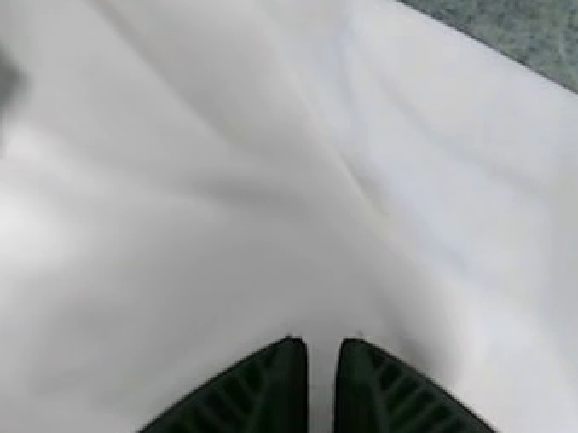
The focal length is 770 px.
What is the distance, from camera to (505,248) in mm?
147

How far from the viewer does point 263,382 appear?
0.116 meters

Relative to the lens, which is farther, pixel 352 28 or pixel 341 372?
pixel 352 28

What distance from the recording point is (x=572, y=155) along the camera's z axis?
0.498ft

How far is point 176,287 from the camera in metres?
0.142

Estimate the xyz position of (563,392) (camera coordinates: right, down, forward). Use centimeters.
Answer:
(5.0, 3.3, 13.8)

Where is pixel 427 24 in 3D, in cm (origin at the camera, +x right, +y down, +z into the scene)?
(2.9, -4.1, 16.2)

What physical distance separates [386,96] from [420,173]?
18 mm

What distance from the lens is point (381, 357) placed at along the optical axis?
4.76 inches

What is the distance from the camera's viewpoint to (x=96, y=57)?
0.155 metres

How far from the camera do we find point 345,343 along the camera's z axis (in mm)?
130

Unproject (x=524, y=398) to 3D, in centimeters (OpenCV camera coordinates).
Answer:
(4.3, 3.4, 13.9)

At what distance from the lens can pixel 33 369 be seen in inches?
5.62

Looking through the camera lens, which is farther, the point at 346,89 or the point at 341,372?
the point at 346,89

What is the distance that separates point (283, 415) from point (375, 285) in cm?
3.2

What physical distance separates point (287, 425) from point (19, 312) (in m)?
0.057

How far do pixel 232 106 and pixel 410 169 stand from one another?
36mm

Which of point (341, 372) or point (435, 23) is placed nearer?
point (341, 372)

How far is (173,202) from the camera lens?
0.147 m

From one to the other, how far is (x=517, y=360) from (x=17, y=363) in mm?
90

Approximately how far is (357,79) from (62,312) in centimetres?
7.2
